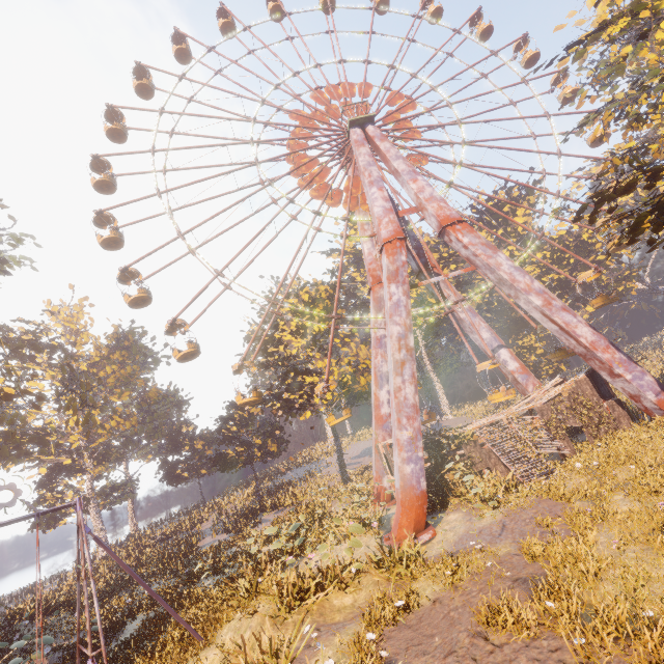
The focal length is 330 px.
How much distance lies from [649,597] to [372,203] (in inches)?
851

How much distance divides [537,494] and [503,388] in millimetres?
8964

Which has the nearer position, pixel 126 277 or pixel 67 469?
pixel 126 277

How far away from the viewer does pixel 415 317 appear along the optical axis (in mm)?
49625

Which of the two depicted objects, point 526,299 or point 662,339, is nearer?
point 526,299

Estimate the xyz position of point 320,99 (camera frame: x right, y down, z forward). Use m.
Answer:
(-1.04, -20.27, 28.89)

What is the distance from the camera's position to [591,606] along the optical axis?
6.96 metres

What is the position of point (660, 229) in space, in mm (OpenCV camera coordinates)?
(10702, -3331, 10820)

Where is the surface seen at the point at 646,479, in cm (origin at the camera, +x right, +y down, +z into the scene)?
(1132, 532, 1194)

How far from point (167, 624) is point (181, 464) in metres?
30.4

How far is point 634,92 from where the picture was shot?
13898 mm

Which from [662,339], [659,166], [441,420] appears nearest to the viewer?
[659,166]

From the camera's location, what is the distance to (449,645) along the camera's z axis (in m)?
7.37

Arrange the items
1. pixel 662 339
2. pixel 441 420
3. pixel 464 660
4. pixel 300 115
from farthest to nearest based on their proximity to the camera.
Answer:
1. pixel 662 339
2. pixel 441 420
3. pixel 300 115
4. pixel 464 660

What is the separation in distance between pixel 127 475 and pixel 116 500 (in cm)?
302

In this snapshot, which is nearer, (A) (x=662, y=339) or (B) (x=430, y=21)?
(B) (x=430, y=21)

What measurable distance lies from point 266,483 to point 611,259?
182 feet

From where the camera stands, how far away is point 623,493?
1271 cm

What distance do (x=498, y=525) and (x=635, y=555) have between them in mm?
4786

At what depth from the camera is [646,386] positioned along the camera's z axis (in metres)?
17.2

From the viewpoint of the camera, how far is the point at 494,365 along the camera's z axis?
74.4 feet

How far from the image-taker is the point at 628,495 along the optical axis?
40.4ft

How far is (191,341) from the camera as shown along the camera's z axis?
22.0 meters
